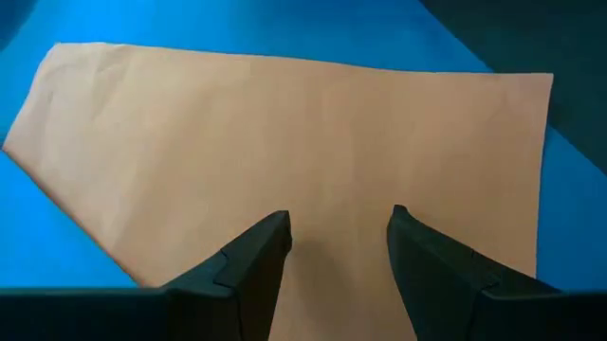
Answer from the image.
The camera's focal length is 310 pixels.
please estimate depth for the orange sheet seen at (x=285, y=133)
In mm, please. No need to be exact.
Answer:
The distance between the lens and the orange sheet seen at (x=285, y=133) is 131mm.
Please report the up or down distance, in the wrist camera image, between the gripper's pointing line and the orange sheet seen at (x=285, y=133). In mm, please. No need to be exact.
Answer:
The up/down offset of the orange sheet seen at (x=285, y=133) from the tool axis, in the gripper's frame, is 27mm up.
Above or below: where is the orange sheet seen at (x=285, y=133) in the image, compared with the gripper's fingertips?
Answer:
In the image, the orange sheet seen at (x=285, y=133) is above the gripper's fingertips.
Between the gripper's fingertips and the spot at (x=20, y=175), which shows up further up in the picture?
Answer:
The spot at (x=20, y=175) is further up in the picture.
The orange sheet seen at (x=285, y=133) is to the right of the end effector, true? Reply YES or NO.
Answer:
NO
